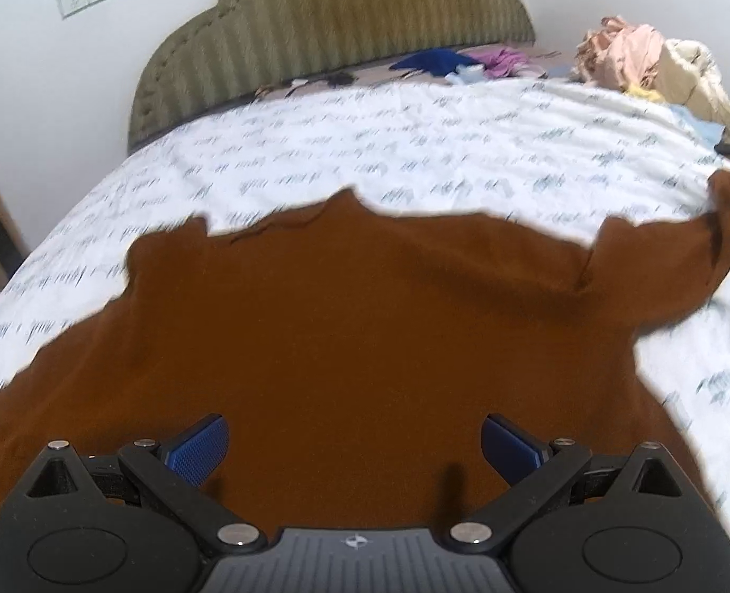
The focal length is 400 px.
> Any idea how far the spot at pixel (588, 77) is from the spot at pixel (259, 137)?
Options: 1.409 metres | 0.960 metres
0.960 metres
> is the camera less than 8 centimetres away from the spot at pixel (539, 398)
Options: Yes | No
No
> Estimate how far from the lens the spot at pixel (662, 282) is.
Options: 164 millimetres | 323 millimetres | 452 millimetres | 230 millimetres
230 millimetres
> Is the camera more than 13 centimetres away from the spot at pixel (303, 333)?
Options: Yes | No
Yes
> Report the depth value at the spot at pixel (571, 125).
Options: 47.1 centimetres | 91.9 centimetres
47.1 centimetres
